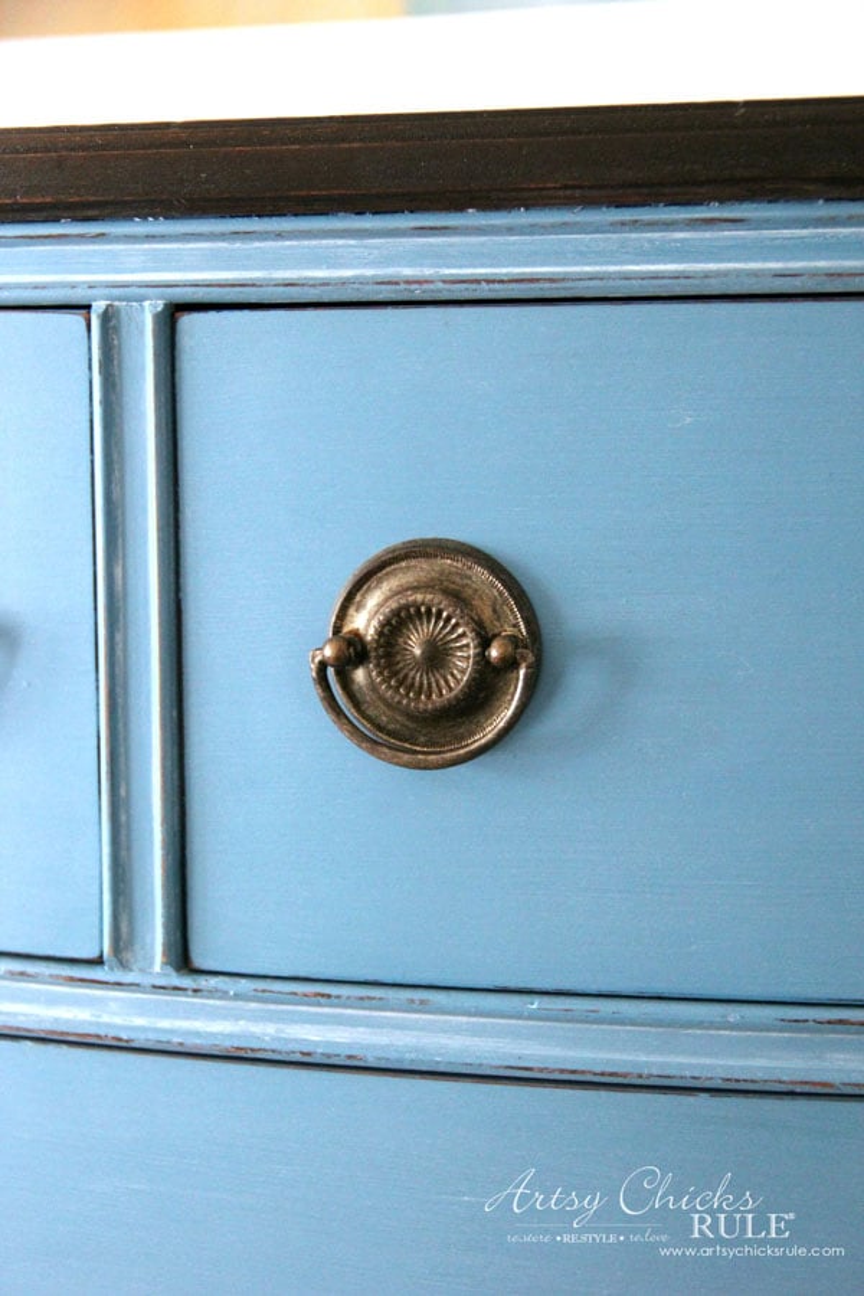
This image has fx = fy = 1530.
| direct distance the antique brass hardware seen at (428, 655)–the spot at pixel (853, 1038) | 12.7 cm |
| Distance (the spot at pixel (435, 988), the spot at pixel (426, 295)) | 15.5 cm |
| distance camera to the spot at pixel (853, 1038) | 33.9 cm |
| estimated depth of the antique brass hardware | 33.0 cm |
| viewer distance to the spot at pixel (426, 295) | 33.4 cm |
